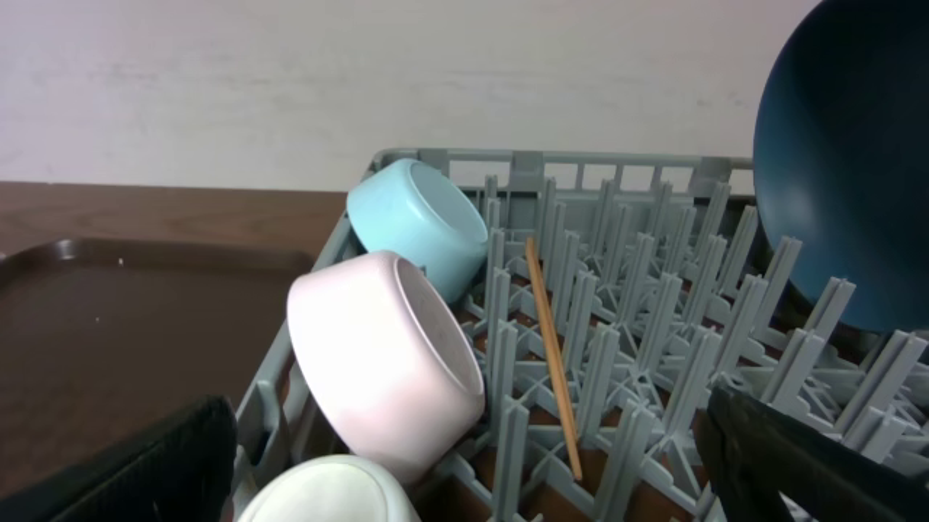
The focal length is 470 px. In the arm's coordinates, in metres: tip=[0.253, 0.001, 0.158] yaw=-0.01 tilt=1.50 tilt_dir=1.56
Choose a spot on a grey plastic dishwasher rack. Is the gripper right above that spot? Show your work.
Grey plastic dishwasher rack: pixel (610, 164)
Spot straight below the gripper: below the image
Offset right in the image ≈ 0.151 m
Offset up in the image ≈ 0.399 m
Image right, in the arm's axes = (cos(yaw), sin(yaw)) = (cos(-0.01), sin(-0.01)) = (1.000, -0.010)
Image up, in the arm's axes = (-sin(yaw), cos(yaw)) = (0.010, 1.000)
Move = offset right · image right + offset up · image up = 0.151 · (1.000, -0.010) + 0.399 · (0.010, 1.000) = (0.155, 0.397) m
Goal = tip + move = (0.253, 0.001) + (0.155, 0.397) = (0.408, 0.398) m
Distance to move = √(0.155² + 0.397²) = 0.426 m
Lined up (within 0.02 m)? 0.426 ≥ 0.02, so no
